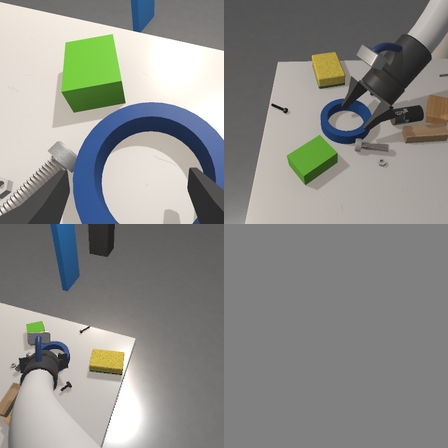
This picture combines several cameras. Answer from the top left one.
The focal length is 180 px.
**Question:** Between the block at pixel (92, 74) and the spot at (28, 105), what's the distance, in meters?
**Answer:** approx 0.082 m

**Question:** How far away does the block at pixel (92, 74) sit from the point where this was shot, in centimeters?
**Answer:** Its depth is about 16.1 cm.

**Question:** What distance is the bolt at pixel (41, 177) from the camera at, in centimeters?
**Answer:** Roughly 12.9 cm.

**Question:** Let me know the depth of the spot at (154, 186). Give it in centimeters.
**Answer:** Looks like 12.9 cm.

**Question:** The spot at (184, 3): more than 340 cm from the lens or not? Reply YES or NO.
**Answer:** NO.

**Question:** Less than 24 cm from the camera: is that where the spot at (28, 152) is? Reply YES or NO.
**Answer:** YES.

